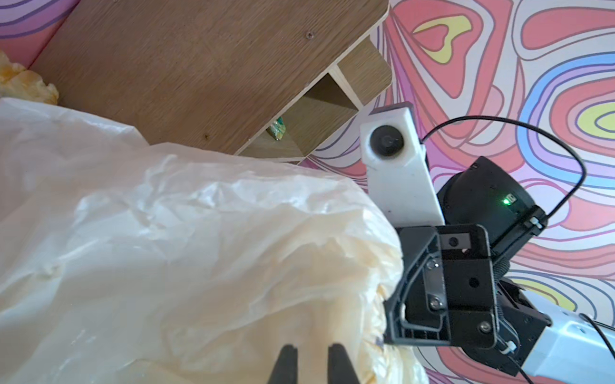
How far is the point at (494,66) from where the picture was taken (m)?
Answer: 0.607 m.
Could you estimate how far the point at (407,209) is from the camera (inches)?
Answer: 8.6 in.
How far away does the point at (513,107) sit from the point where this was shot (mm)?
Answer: 603 mm.
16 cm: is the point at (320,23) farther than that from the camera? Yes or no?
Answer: Yes.
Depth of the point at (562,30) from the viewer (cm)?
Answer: 57.2 cm.
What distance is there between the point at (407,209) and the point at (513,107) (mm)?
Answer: 532 mm.
